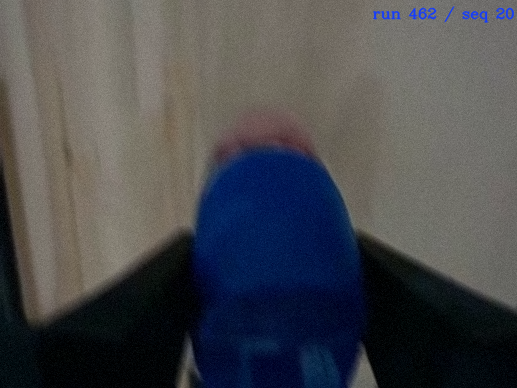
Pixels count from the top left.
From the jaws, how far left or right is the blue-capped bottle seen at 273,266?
0.3 centimeters left

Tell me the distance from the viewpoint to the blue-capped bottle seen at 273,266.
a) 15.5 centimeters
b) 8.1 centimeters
b

